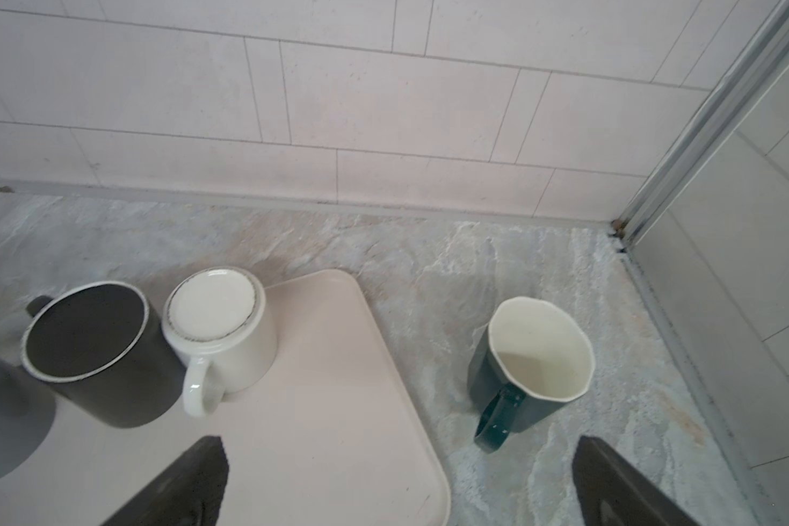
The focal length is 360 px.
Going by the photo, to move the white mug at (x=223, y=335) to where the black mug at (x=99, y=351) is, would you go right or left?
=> left
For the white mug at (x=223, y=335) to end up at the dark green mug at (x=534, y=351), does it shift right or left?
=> right
